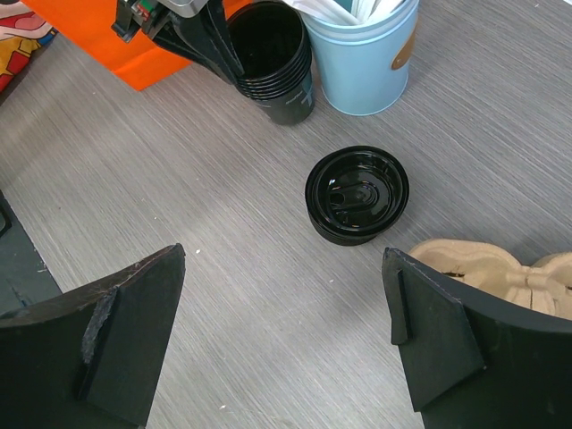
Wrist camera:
Prompt: How far are the fingers' ends from the blue cup?
a. 68.6 cm
b. 41.2 cm
c. 114.2 cm
d. 24.7 cm
Response: d.

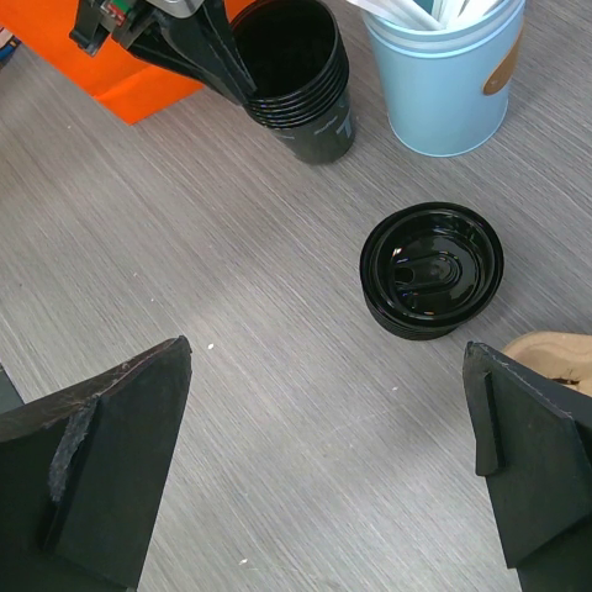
Prompt: How far are the fingers' ends from the blue cup?
a. 24.8 cm
b. 14.0 cm
Response: a.

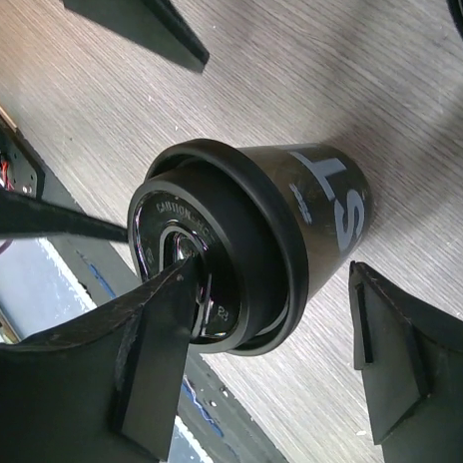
Prompt: How far are the fingers' ends from the black cup at (268, 219)?
a. 1.6 cm
b. 3.0 cm
Response: b.

